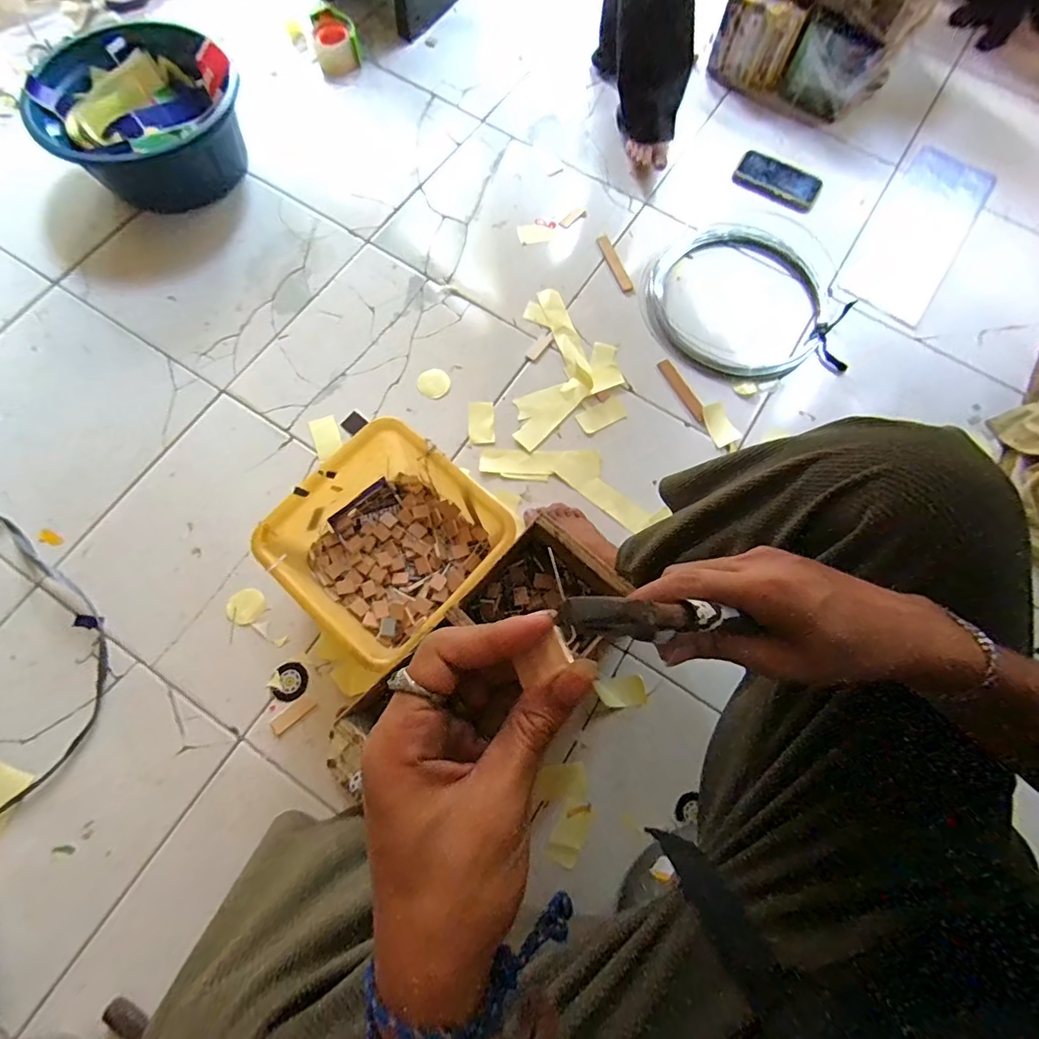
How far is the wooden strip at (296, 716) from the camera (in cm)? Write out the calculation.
Edges: (272, 732), (314, 698)
Real size ≈ 7.9 cm
Apparent size = √((314 - 272)² + (732 - 698)²) = 54 px
Focal length ≈ 500 px
Depth = focal length · real size / apparent size = 500 · 7.9 / 54 = 73.1 cm
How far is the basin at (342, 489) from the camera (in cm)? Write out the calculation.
Edges: (306, 614), (456, 465)
Real size ≈ 31.1 cm
Apparent size = √((456 - 306)² + (614 - 465)²) = 211 px
Depth = focal length · real size / apparent size = 500 · 31.1 / 211 = 73.7 cm
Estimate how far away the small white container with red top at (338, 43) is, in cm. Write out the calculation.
Edges: (327, 6), (343, 78)
Real size ≈ 16.0 cm
Apparent size = √((343 - 327)² + (78 - 6)²) = 74 px
Depth = focal length · real size / apparent size = 500 · 16.0 / 74 = 108.1 cm
